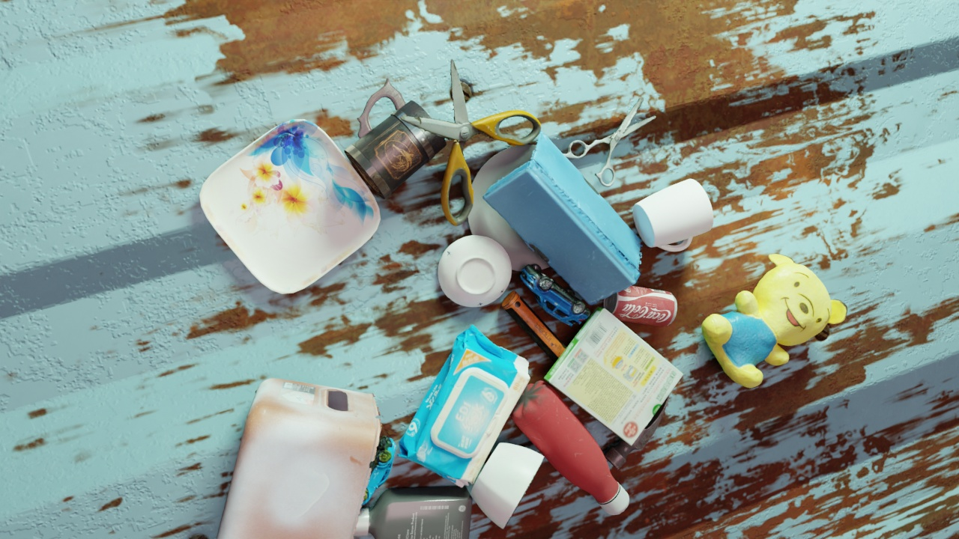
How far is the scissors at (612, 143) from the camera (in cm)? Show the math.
Edges: (655, 116), (601, 185)
Physical size across the view ≈ 12.5 cm
Size in pixels = sqrt((655 - 601)^2 + (185 - 116)^2) = 88 px
Focal length ≈ 690 px
Distance from the camera = focal length * physical size / size in pixels = 690 * 12.5 / 88 = 98.0 cm
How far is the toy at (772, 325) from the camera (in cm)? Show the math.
Edges: (723, 370), (817, 276)
Physical size across the view ≈ 20.4 cm
Size in pixels = sqrt((817 - 723)^2 + (370 - 276)^2) = 133 px
Distance from the camera = focal length * physical size / size in pixels = 690 * 20.4 / 133 = 105.8 cm
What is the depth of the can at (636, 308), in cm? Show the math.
Edges: (603, 300), (677, 310)
Physical size across the view ≈ 10.9 cm
Size in pixels = sqrt((677 - 603)^2 + (310 - 300)^2) = 75 px
Distance from the camera = focal length * physical size / size in pixels = 690 * 10.9 / 75 = 100.3 cm
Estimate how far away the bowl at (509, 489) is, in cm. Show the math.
Edges: (527, 447), (487, 517)
Physical size across the view ≈ 11.3 cm
Size in pixels = sqrt((527 - 487)^2 + (517 - 447)^2) = 81 px
Distance from the camera = focal length * physical size / size in pixels = 690 * 11.3 / 81 = 96.3 cm
